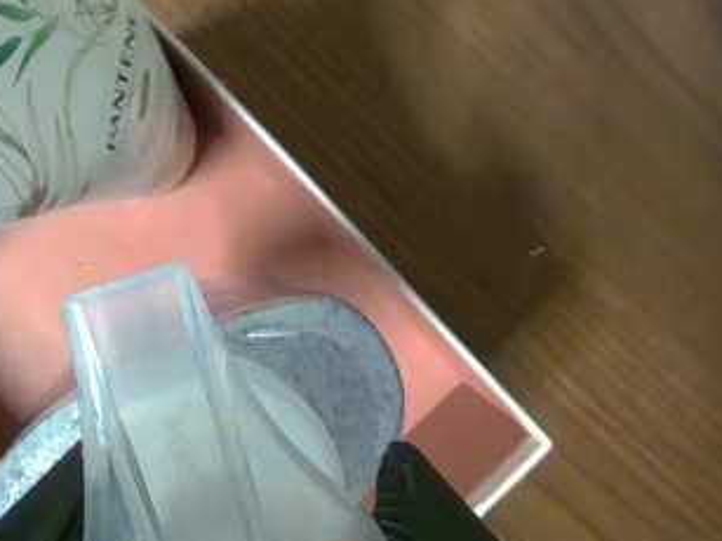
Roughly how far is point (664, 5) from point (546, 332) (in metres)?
0.14

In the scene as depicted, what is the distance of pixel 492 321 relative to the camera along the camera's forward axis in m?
0.33

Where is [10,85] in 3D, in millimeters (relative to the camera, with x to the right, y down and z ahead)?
(-60, -32, 122)

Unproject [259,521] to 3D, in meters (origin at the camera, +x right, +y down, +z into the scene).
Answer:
(-0.011, 0.027, 0.083)

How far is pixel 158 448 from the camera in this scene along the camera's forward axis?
8.5cm

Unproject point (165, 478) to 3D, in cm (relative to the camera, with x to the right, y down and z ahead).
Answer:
(-2.2, 2.3, 8.3)

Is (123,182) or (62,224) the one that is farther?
(62,224)

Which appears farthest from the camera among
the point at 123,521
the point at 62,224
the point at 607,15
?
the point at 607,15

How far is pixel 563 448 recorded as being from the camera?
338mm

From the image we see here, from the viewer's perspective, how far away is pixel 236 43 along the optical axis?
1.012ft

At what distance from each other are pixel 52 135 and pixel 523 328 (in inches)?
9.31

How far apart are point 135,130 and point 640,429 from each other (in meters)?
0.26

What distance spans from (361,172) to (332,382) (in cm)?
18.2

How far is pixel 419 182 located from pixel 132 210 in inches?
4.71

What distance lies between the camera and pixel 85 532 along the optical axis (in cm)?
7.4

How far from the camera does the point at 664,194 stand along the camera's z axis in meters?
0.34

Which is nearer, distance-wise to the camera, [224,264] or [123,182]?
[123,182]

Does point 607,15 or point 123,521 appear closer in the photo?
point 123,521

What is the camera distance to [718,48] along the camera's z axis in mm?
339

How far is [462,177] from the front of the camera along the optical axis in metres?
0.33

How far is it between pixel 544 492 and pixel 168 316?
0.28 m

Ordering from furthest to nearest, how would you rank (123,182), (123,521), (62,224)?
(62,224), (123,182), (123,521)

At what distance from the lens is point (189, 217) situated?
310 mm
